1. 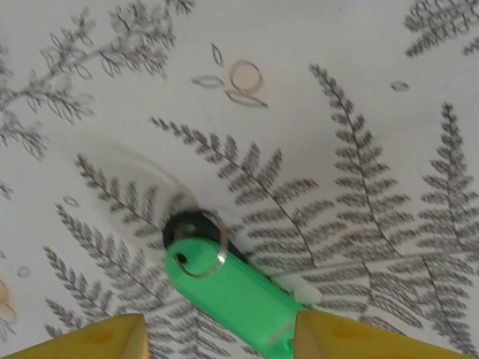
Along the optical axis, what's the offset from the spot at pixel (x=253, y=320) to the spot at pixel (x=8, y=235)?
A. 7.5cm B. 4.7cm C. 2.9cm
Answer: C. 2.9cm
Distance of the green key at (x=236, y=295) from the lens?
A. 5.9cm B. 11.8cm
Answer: B. 11.8cm
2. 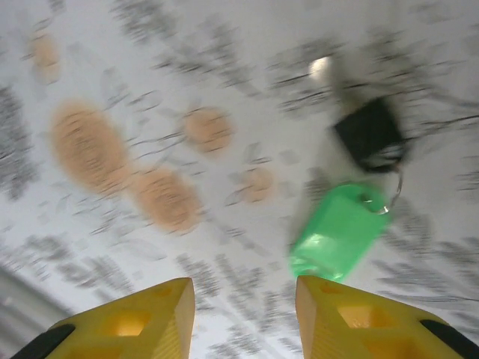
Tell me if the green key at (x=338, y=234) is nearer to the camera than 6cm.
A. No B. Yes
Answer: A. No
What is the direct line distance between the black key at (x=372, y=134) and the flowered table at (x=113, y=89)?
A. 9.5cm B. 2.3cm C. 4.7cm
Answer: A. 9.5cm
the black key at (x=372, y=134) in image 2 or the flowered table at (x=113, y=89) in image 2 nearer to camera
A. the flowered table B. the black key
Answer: B. the black key
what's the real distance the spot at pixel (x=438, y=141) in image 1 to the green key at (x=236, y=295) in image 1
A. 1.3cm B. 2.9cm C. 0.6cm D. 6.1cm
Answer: D. 6.1cm
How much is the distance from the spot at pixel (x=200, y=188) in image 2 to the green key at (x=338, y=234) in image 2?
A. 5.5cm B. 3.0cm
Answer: A. 5.5cm
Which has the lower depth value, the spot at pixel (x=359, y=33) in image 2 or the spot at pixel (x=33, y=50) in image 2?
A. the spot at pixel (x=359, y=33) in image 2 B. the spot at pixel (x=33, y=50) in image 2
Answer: A. the spot at pixel (x=359, y=33) in image 2
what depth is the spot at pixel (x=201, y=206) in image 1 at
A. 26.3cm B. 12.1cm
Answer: B. 12.1cm
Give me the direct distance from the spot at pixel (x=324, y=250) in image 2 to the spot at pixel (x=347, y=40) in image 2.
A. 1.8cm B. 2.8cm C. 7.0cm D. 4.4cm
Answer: C. 7.0cm
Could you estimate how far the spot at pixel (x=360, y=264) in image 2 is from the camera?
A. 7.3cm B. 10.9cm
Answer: B. 10.9cm
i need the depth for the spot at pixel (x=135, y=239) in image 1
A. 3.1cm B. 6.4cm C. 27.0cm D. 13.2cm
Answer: D. 13.2cm
